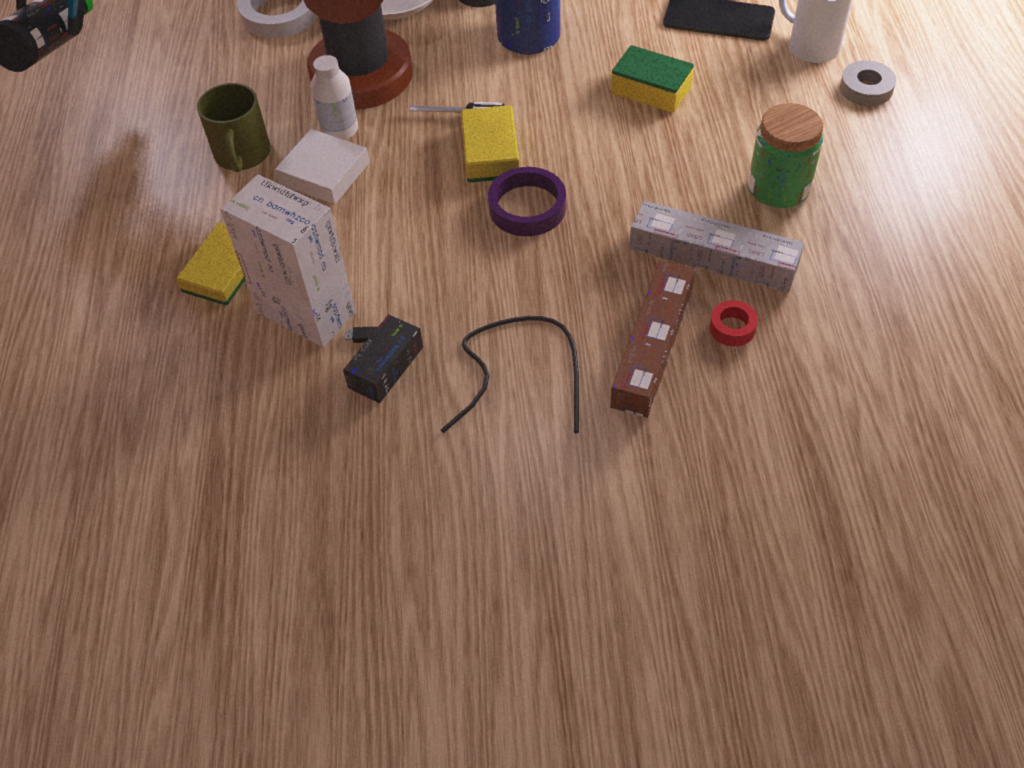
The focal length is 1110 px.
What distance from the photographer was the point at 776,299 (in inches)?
49.93

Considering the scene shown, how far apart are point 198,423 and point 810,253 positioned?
28.69 inches

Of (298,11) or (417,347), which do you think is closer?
(417,347)

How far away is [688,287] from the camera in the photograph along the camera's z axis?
1234 mm

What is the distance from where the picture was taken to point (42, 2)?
136.2cm

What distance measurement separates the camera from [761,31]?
153.6cm

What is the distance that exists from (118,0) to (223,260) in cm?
60.4

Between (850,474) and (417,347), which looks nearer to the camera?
(850,474)

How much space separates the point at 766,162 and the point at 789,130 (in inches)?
1.78

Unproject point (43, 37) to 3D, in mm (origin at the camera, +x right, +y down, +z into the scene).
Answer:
(-567, -420, 1339)

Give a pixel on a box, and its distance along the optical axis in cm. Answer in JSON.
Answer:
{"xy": [716, 246], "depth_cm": 126.7}

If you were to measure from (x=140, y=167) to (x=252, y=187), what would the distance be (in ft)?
1.16

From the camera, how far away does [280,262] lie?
1159 mm

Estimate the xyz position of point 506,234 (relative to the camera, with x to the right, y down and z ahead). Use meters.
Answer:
(-0.007, -0.182, 1.344)

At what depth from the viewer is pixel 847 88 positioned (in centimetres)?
145.0

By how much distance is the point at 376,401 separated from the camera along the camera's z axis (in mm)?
1205

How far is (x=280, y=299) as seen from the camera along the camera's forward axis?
1.22m

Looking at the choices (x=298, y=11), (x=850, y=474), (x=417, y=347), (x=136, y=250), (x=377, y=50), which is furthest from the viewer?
(x=298, y=11)
